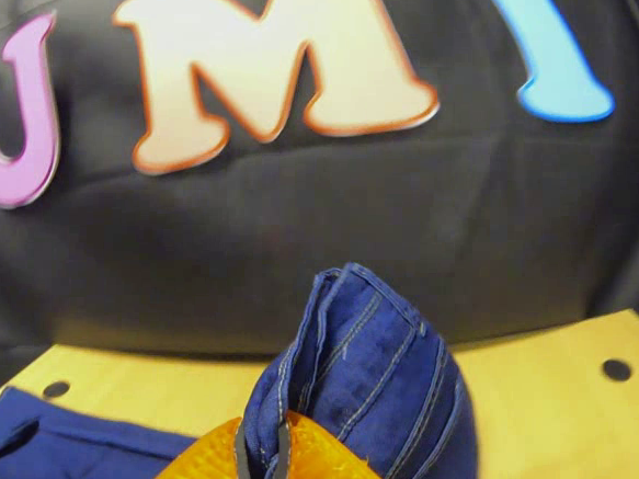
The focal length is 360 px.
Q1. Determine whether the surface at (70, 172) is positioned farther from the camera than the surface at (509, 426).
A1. yes

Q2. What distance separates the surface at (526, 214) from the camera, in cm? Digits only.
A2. 42.8

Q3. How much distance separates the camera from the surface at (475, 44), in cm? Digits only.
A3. 36.2

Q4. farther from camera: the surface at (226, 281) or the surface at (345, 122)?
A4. surface at (226, 281)

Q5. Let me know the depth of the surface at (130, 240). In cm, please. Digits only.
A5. 43.3

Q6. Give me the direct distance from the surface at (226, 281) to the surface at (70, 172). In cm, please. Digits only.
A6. 27.8

